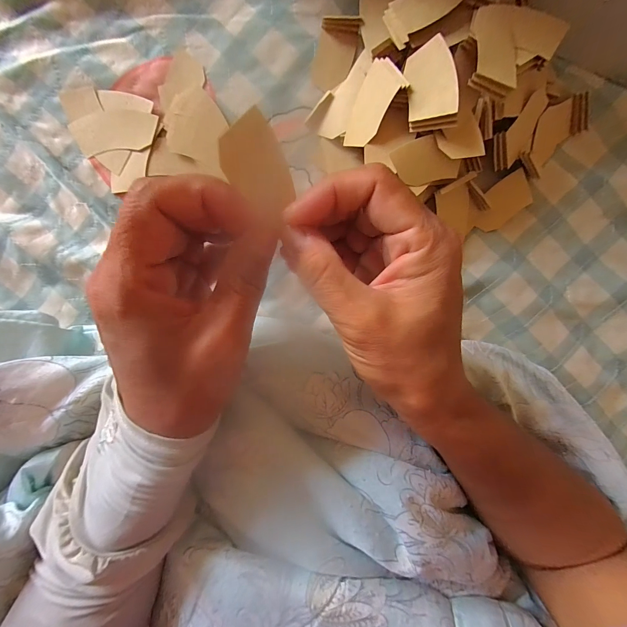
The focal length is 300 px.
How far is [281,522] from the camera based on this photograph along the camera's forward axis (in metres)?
0.182

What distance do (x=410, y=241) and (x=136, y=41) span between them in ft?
0.784

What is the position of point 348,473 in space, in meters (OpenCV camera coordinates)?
(0.021, 0.098, 0.183)

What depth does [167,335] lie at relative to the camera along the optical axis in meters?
0.123

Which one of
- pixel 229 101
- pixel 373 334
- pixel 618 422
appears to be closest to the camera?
pixel 373 334

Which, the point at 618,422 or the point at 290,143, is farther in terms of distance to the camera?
the point at 618,422

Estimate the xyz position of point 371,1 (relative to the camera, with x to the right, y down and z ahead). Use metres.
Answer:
(0.038, -0.205, 0.197)

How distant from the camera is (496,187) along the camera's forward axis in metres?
0.212

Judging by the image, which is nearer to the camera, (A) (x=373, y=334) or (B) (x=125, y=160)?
(A) (x=373, y=334)

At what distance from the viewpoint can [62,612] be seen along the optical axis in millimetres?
162

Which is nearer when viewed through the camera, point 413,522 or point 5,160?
point 413,522

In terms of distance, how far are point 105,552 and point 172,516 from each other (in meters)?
0.034

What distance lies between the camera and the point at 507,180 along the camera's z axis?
0.210 metres

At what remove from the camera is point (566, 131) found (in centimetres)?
21.3

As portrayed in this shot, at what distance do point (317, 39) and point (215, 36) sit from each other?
0.230 feet

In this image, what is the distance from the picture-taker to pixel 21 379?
176mm

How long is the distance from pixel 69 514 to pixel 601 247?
1.260 ft

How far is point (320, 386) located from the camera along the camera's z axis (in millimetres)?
190

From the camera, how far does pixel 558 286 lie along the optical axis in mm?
225

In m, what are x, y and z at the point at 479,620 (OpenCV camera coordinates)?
(0.106, 0.195, 0.191)

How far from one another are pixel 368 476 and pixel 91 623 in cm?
17.2

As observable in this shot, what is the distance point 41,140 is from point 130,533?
0.259 meters

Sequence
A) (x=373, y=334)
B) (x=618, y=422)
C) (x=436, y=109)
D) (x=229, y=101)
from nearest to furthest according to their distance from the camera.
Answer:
(x=373, y=334) → (x=436, y=109) → (x=229, y=101) → (x=618, y=422)
